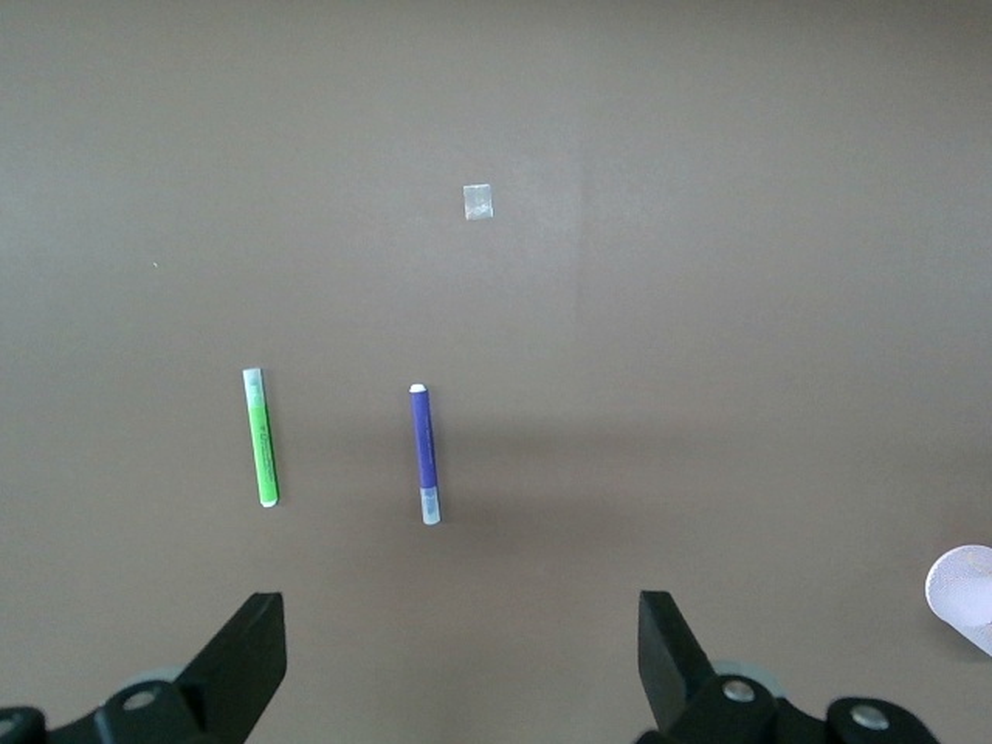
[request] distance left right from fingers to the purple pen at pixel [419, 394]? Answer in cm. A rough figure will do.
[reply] For the purple pen at pixel [419, 394]: 7 centimeters to the left.
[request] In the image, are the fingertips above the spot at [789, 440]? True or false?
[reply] False.
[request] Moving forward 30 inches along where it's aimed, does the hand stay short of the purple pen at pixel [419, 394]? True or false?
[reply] False
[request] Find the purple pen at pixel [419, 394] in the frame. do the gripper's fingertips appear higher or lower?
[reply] The gripper's fingertips are lower in the frame.
